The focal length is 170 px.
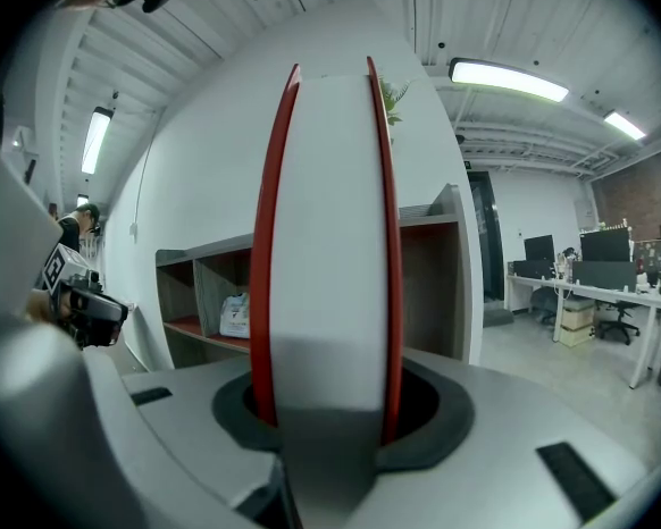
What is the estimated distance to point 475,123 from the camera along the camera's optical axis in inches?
49.74

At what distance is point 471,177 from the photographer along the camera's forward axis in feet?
7.698

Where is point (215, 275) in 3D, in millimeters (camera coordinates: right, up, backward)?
(-314, -32, -424)

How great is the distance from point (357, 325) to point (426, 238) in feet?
1.082

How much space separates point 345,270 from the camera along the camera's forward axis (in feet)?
0.211

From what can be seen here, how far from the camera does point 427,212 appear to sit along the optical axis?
30.4 cm

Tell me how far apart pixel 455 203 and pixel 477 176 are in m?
3.632

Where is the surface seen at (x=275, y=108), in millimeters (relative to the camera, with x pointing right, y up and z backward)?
(-192, 514, -434)

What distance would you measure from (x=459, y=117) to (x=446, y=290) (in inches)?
84.35

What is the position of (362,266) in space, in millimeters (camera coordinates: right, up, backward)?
(12, -1, -65)

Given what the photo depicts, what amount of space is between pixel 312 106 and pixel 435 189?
34.7cm

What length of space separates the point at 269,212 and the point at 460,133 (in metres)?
2.659

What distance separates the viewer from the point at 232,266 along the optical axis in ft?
1.580

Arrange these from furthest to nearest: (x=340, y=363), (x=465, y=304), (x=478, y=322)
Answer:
1. (x=478, y=322)
2. (x=465, y=304)
3. (x=340, y=363)

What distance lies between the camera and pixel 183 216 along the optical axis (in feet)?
1.965

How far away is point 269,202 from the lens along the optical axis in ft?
0.215

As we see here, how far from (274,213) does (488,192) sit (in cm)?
383.8

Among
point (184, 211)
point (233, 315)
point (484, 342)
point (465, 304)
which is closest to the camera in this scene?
point (465, 304)

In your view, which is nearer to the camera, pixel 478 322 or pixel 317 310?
pixel 317 310

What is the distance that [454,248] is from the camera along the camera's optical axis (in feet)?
0.719

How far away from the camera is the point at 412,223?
0.705ft

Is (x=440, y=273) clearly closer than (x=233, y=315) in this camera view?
Yes

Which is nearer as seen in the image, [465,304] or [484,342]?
[465,304]
